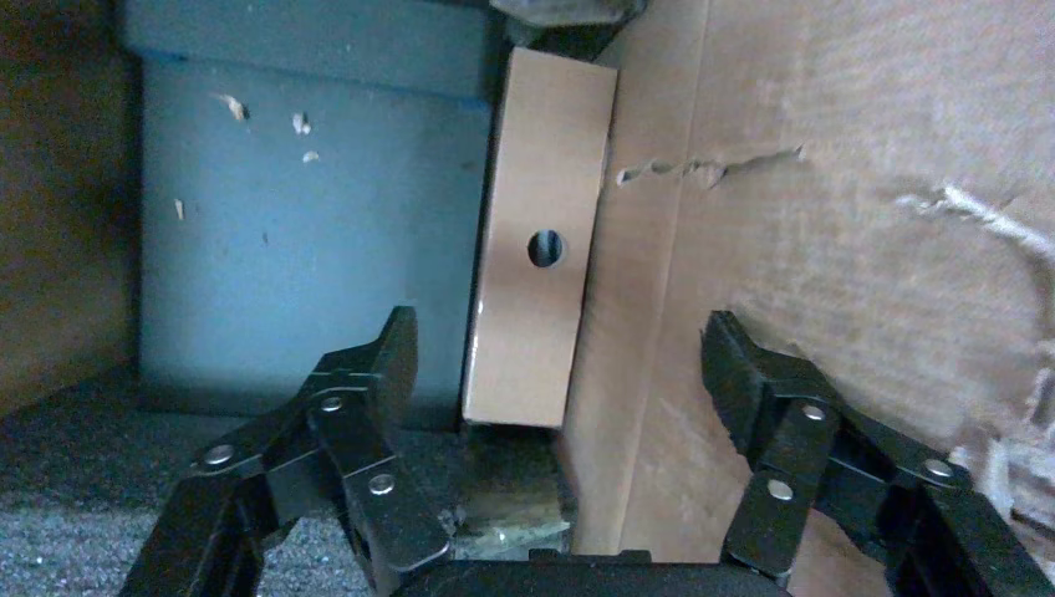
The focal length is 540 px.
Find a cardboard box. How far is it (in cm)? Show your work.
Position in the image: (559, 87)
Endpoints: (509, 423), (564, 59)
Apparent size = sqrt((564 - 509)^2 + (423 - 59)^2) = 368 px
Actual size ≈ 18.4 cm
Distance = focal length * actual size / apparent size = 540 * 18.4 / 368 = 27.0 cm
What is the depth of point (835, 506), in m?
0.105
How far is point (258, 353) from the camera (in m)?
0.292
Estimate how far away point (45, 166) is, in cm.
24.9
